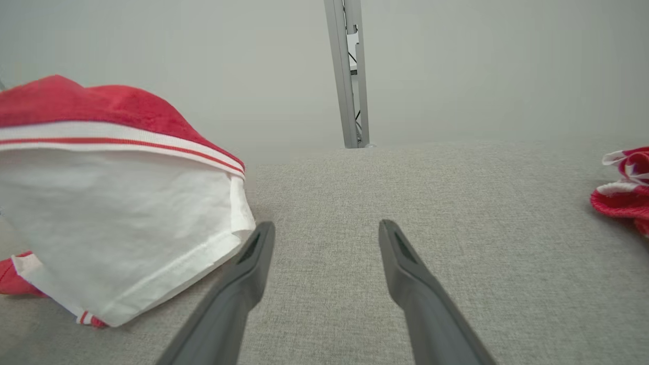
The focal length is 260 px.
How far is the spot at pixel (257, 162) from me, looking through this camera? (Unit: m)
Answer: 0.393 metres
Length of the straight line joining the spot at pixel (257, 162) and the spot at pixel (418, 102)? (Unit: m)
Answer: 0.419 metres
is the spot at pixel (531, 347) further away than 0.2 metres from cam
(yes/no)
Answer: No
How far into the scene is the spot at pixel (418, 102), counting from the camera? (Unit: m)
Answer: 0.617 metres
